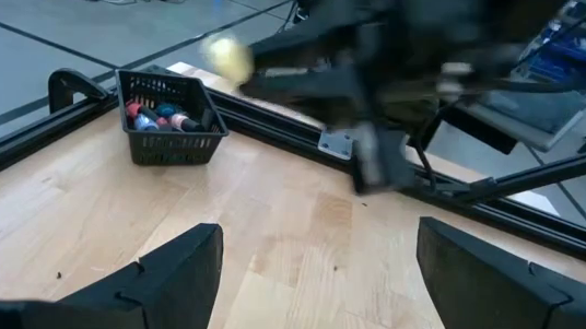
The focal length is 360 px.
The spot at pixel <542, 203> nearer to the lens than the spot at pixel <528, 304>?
no
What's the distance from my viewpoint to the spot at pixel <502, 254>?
3.1 inches
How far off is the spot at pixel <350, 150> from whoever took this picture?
20.8 inches
